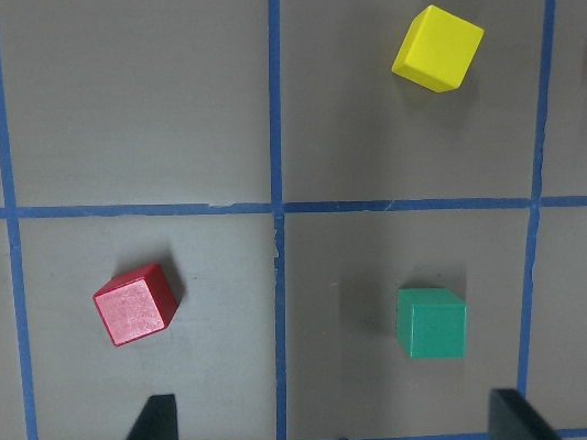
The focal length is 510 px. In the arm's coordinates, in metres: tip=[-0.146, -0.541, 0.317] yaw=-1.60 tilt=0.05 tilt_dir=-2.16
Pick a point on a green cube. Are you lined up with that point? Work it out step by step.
Green cube: at (432, 316)
Going straight down, the gripper lands at: (287, 235)
Error right in the picture ≈ 0.123 m
Error up in the picture ≈ -0.065 m
Picture right, in the arm's axes = (cos(yaw), sin(yaw)) = (cos(-1.60), sin(-1.60)) = (-0.029, -1.000)
Picture up, in the arm's axes = (-sin(yaw), cos(yaw)) = (1.000, -0.029)
Move = error right × picture right + error up × picture up = 0.123 × (-0.029, -1.000) + (-0.065) × (1.000, -0.029) = (-0.069, -0.121) m
Target = tip + move = (-0.146, -0.541) + (-0.069, -0.121) = (-0.215, -0.662) m
Length of the move = √((-0.069)² + (-0.121)²) = 0.139 m
Lined up (within 0.02 m)? 0.139 ≥ 0.02, so no
